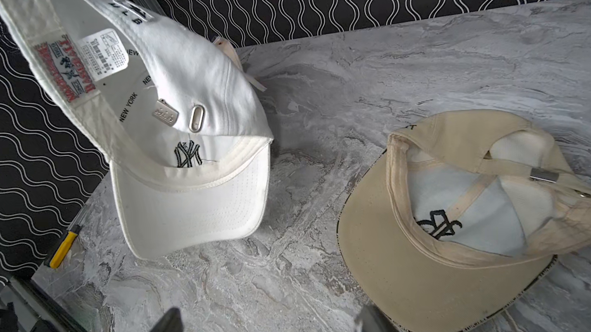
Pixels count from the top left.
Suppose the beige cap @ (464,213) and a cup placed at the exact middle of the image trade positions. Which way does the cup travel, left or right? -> right
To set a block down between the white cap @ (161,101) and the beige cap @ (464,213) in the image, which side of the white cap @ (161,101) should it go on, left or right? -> right
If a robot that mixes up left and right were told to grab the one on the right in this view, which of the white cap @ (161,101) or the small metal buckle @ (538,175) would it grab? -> the white cap
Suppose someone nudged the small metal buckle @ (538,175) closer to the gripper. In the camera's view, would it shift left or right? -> left
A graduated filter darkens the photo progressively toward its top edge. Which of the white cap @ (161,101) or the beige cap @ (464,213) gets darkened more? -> the white cap
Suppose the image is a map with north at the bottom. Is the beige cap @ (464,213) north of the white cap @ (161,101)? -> yes
